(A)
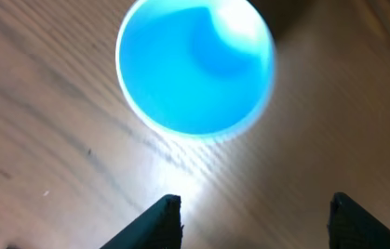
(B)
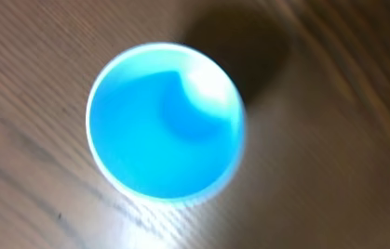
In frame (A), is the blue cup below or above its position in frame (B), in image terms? above
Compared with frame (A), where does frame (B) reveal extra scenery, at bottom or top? top
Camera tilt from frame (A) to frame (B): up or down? up
